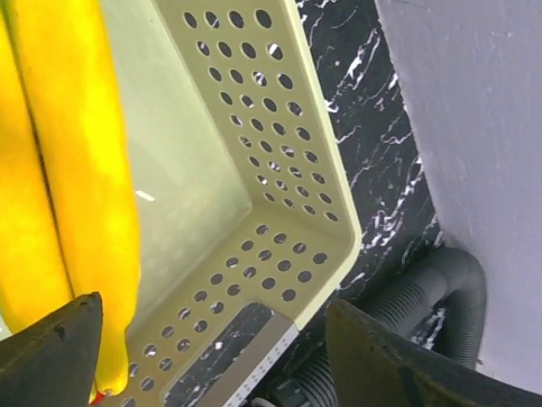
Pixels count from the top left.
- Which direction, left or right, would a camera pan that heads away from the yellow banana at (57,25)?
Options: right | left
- right
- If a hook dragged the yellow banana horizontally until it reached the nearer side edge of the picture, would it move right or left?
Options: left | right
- left
